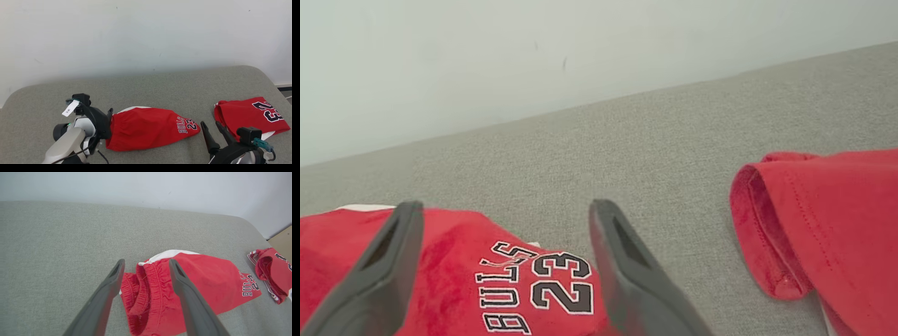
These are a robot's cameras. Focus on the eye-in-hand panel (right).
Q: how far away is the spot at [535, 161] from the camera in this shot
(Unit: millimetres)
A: 389 millimetres
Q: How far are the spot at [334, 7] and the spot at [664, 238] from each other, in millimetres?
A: 563 millimetres
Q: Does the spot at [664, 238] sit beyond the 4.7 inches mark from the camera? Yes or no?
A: Yes
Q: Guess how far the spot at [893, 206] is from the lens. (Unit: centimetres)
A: 23.5 centimetres
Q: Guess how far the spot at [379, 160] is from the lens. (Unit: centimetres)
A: 45.8 centimetres
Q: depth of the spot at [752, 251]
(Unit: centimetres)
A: 26.0 centimetres
